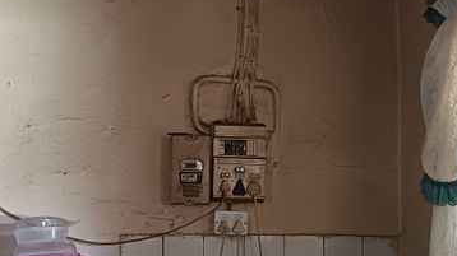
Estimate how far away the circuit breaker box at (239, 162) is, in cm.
256.1
